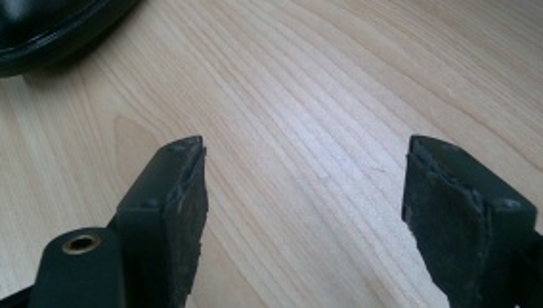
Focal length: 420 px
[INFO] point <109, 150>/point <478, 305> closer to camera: Point <478, 305>
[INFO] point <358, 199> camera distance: 16.8 cm
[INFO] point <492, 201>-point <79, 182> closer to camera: Point <492, 201>
